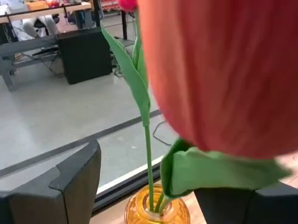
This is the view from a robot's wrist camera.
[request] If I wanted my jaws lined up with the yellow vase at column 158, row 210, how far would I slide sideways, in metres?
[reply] It's 0.024 m right.
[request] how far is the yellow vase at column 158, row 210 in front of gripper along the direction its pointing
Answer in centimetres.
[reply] It's 6.8 cm.
